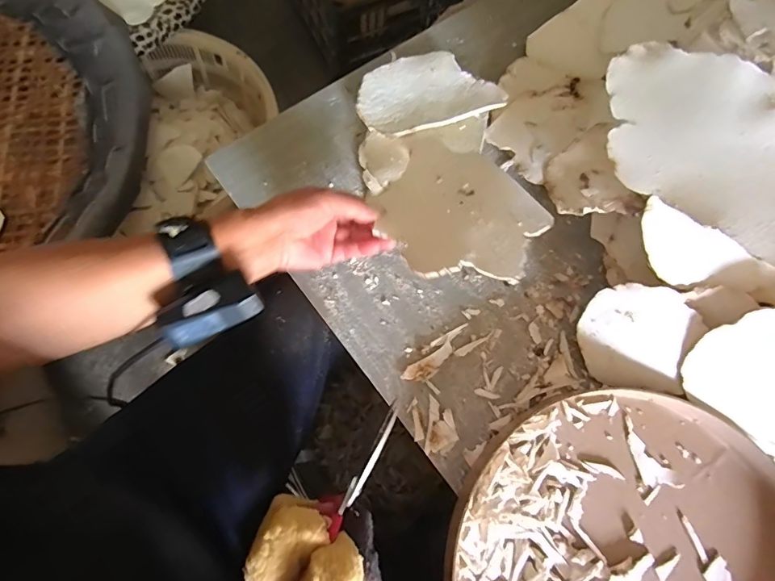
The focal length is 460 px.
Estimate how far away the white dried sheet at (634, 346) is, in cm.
42.3
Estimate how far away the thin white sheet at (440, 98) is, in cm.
51.9
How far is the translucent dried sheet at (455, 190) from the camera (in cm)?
43.8
